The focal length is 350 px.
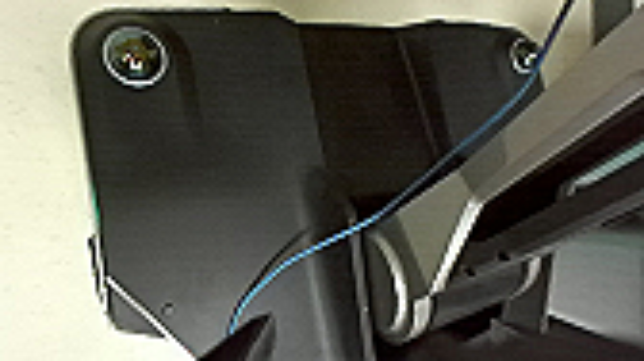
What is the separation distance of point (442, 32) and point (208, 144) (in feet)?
1.217

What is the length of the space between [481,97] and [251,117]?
347mm

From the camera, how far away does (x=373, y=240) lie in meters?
0.330

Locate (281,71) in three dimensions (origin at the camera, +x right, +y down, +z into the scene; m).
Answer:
(-0.045, -0.122, 0.388)

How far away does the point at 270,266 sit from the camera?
34.8cm

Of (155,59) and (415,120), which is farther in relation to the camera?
(415,120)

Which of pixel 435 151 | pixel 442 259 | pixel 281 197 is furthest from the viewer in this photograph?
pixel 435 151

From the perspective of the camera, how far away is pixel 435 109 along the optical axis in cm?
49.3

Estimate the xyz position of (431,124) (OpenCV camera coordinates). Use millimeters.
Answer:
(157, -80, 498)

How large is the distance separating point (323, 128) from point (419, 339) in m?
0.260

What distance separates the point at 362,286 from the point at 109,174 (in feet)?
0.858

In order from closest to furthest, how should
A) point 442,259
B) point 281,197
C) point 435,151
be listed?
1. point 442,259
2. point 281,197
3. point 435,151

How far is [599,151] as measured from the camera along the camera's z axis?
0.221m

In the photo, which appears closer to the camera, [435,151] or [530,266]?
[530,266]

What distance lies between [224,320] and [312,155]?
188 millimetres

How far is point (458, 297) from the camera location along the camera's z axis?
1.085 feet

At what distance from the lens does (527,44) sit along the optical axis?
0.543m

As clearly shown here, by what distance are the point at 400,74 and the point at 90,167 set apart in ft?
1.325

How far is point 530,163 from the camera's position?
0.229m

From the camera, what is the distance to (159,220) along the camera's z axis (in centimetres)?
32.8

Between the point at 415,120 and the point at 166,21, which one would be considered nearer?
the point at 166,21

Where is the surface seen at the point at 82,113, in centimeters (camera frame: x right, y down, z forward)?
(-21.8, -6.1, 31.6)

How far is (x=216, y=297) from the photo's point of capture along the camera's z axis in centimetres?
33.3
